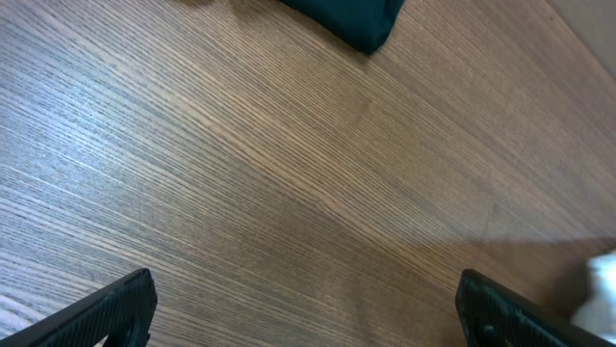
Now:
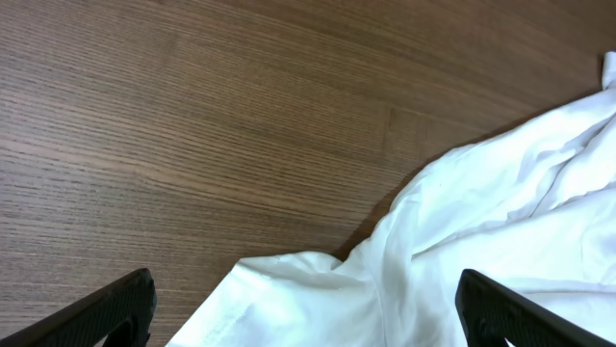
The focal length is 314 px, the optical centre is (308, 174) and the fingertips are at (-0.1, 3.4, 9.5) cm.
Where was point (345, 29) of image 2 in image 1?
[476, 129]
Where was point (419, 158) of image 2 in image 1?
[505, 251]
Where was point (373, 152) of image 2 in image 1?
[477, 235]
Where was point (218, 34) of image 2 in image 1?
[396, 108]
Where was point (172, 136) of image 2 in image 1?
[349, 177]
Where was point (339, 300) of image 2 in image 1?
out of view
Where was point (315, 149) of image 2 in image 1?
[439, 220]
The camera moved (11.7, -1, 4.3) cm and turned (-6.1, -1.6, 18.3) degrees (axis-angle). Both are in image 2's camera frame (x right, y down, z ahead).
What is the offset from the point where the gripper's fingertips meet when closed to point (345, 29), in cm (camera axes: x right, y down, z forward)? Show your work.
Match in image 1: (476, 129)
Lens distortion: small
Corrected for the turn = (476, 129) rotated by (6.1, 1.6, -18.3) degrees = (463, 39)
Parallax in x = 463 - 345 = 118 px
Pixels from centre = 463 - 308 = 155 px
Depth = (focal length * move right - pixels from centre * move ahead) / parallax = (314 * 11.7 - 155 * 4.3) / 118 = (3673.8 - 666.5) / 118 = 3007.3 / 118 = 25.5 cm
Right of the camera = (x - centre x) * depth / focal length = (345 - 308) * 25.5 / 314 = 3.0 cm
Down from the camera = (y - centre y) * depth / focal length = (29 - 174) * 25.5 / 314 = -11.8 cm
Offset = (right, down, depth) - fingertips = (3.0, -11.8, 25.5) - (-0.1, 3.4, 9.5) = (3.1, -15.2, 16.0) cm
Between the fingers? no
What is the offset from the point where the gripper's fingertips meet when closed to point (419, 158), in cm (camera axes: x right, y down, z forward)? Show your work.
Match in image 1: (505, 251)
Lens distortion: small
Corrected for the turn = (505, 251) rotated by (6.1, 1.6, -18.3) degrees = (525, 151)
Parallax in x = 525 - 419 = 106 px
Pixels from centre = 525 - 308 = 217 px
Depth = (focal length * move right - pixels from centre * move ahead) / parallax = (314 * 11.7 - 217 * 4.3) / 106 = (3673.8 - 933.1) / 106 = 2740.7 / 106 = 25.9 cm
Right of the camera = (x - centre x) * depth / focal length = (419 - 308) * 25.9 / 314 = 9.2 cm
Down from the camera = (y - centre y) * depth / focal length = (158 - 174) * 25.9 / 314 = -1.3 cm
Offset = (right, down, depth) - fingertips = (9.2, -1.3, 25.9) - (-0.1, 3.4, 9.5) = (9.3, -4.7, 16.4) cm
Between the fingers? no
